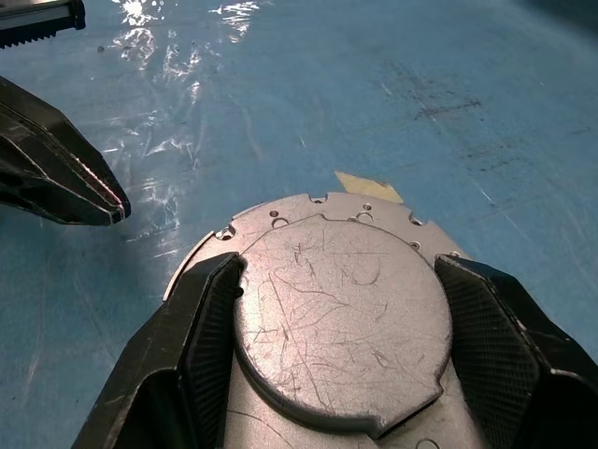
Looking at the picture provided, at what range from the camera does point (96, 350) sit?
132 millimetres

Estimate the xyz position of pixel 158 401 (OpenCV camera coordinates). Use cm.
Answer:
(-2.3, 2.9, 6.0)

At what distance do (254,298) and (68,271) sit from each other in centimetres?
10.1

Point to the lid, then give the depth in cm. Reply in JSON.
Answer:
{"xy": [341, 313], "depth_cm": 8.7}

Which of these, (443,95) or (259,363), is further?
(443,95)

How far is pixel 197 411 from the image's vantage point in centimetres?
6.7

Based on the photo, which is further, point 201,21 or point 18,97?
point 201,21

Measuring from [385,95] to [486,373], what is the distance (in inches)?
8.12

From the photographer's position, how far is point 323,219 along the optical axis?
0.109 metres

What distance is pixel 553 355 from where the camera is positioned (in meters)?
0.061

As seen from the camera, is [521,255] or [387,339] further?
[521,255]

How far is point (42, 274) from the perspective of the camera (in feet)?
0.487

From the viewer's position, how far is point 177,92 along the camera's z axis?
23.1 cm

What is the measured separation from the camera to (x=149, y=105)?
221 mm

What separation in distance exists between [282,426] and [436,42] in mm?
318

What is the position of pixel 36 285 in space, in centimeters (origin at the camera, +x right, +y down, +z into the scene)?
(-10.3, 2.3, 14.6)

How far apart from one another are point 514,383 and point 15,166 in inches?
4.98

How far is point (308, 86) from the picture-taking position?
0.245 meters
